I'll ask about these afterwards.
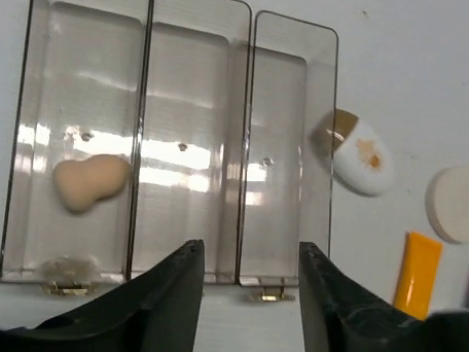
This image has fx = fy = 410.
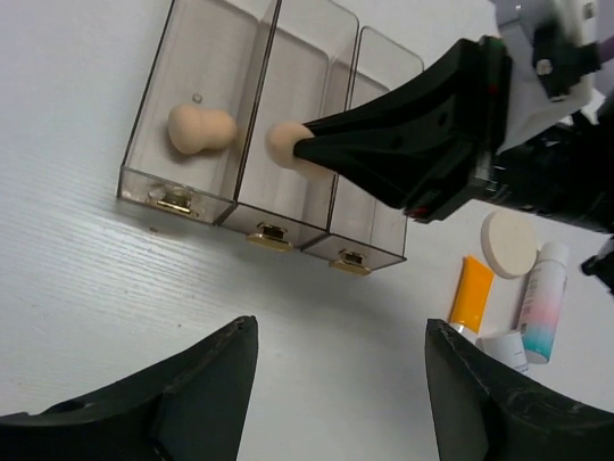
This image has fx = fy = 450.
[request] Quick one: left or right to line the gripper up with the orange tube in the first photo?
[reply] right
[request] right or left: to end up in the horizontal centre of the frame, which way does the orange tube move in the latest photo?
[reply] left
